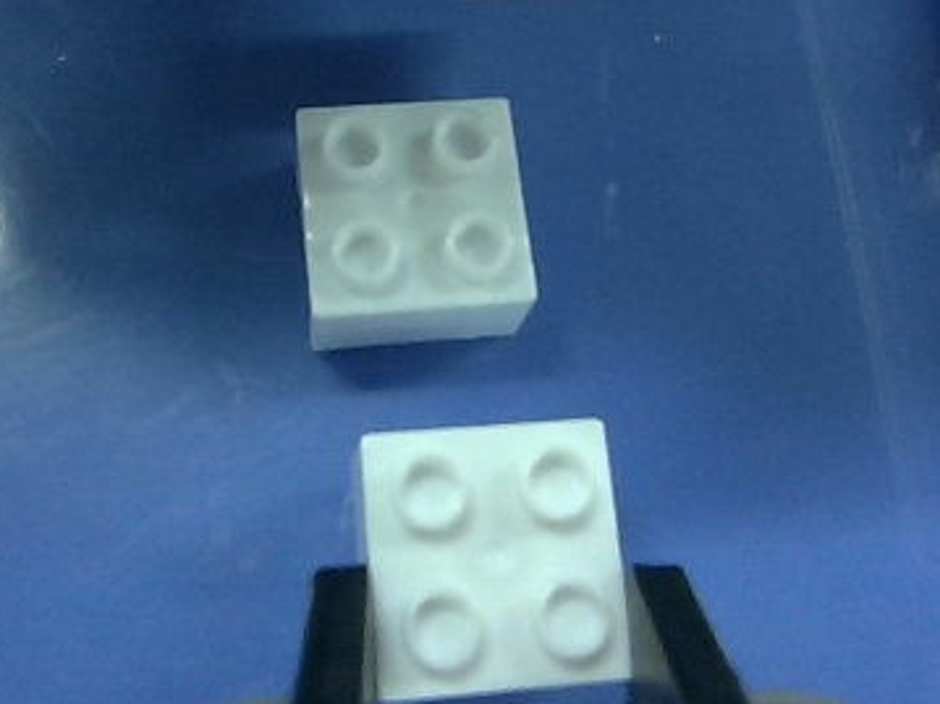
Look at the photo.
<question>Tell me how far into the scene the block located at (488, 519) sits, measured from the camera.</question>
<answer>0.15 m</answer>
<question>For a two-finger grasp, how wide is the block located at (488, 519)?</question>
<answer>0.03 m</answer>
